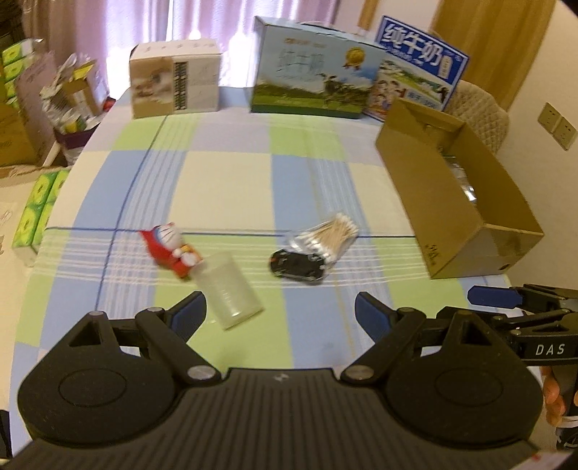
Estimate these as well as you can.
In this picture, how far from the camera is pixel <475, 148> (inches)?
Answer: about 18.7 in
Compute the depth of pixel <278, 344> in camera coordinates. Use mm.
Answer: about 272 mm
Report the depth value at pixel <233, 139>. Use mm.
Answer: about 474 mm
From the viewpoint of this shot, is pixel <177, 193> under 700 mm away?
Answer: yes
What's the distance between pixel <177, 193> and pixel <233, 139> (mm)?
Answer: about 165 mm
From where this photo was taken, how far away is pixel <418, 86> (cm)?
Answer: about 53.3 cm
